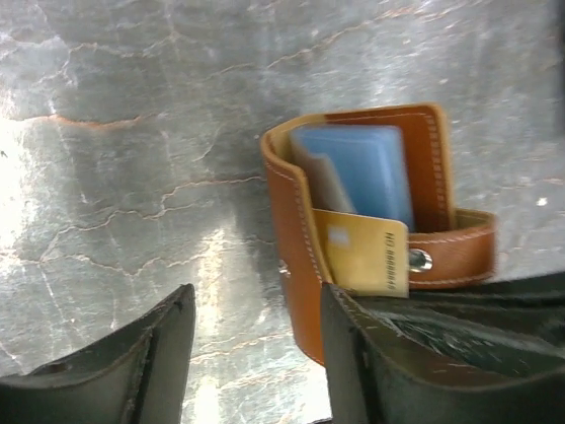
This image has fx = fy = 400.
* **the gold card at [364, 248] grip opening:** 3.3 centimeters
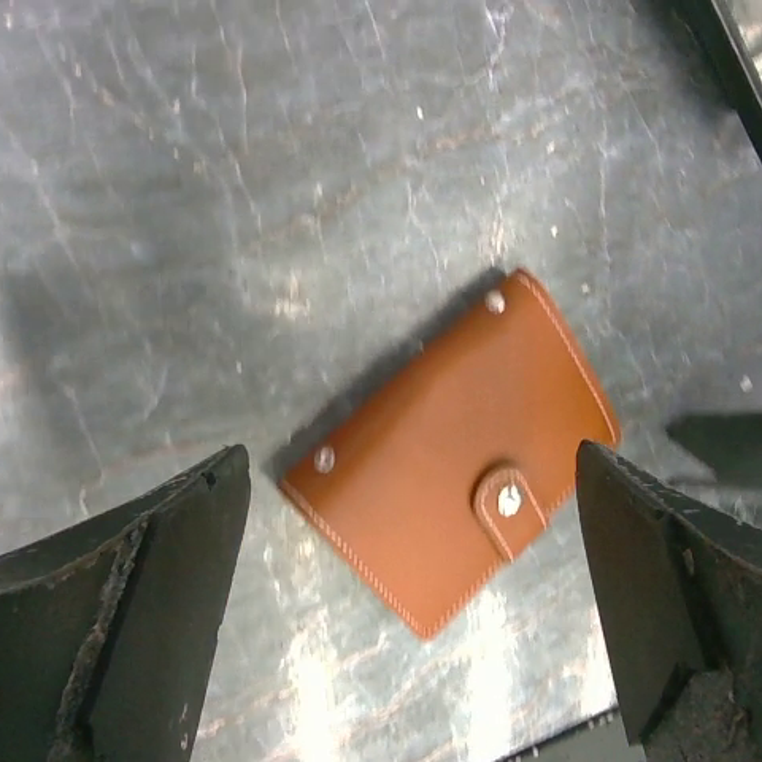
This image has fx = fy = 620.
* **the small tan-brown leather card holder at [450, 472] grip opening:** 10.1 centimeters
